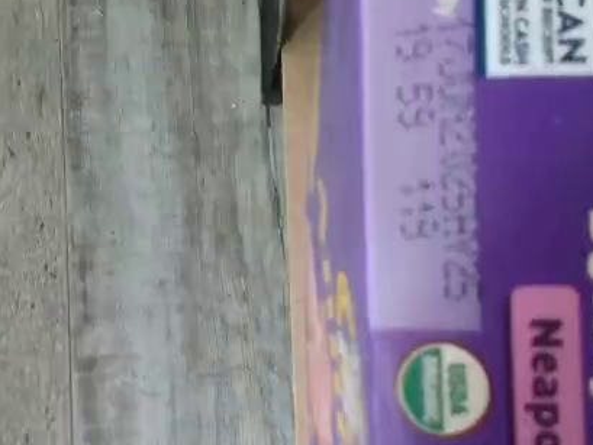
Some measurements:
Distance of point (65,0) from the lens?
Somewhere near 36.9 cm.
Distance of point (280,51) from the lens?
Somewhere near 30.8 cm.
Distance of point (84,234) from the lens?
Somewhere near 36.5 cm.
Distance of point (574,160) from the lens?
Somewhere near 9.8 cm.
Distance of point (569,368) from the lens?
Somewhere near 9.8 cm.
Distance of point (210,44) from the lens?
Somewhere near 37.3 cm.
